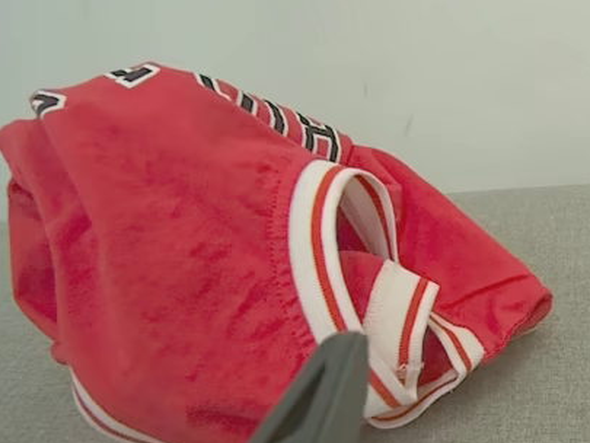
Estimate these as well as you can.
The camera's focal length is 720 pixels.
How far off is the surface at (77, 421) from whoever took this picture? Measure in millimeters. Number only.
335

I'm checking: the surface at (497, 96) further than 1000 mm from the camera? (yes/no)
no

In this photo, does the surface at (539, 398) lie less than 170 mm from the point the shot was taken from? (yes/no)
no

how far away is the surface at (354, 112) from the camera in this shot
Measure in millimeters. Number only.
703

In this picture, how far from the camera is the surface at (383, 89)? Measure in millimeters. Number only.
686

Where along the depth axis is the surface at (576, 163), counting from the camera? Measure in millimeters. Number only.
647

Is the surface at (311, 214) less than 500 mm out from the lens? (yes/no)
yes

